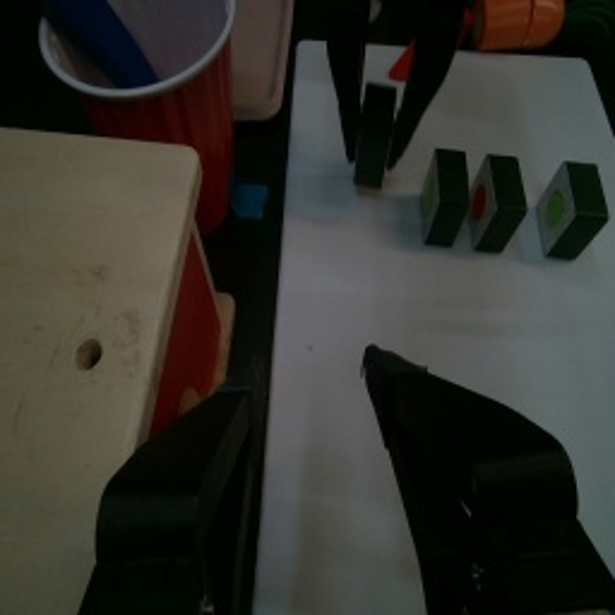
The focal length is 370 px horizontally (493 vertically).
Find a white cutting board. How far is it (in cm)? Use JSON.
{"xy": [457, 313], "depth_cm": 24.1}
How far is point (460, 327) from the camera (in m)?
0.24
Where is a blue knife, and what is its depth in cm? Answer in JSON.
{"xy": [106, 30], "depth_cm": 19.5}
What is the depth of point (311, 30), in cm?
35.3
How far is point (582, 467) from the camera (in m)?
0.21
